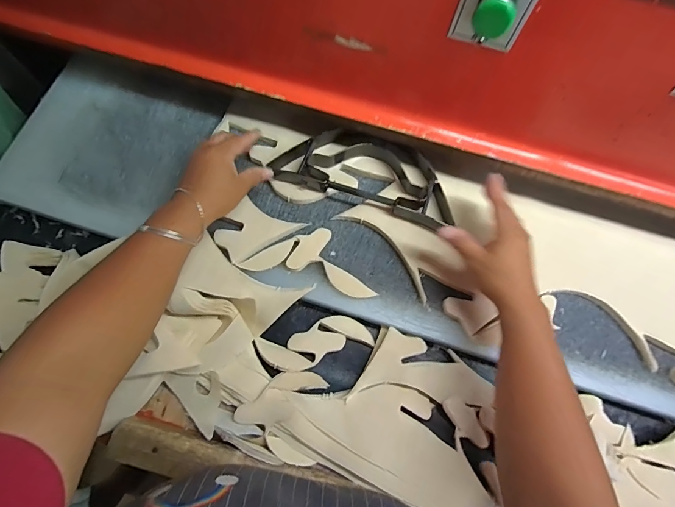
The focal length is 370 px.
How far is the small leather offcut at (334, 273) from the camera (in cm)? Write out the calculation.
Edges: (289, 253), (377, 295)
Real span ≈ 13.2 cm
Span in pixels = √((377 − 289)² + (295 − 253)²) = 98 px
Distance from the camera = focal length × real span ÷ span in pixels = 370 × 13.2 ÷ 98 = 49.8 cm
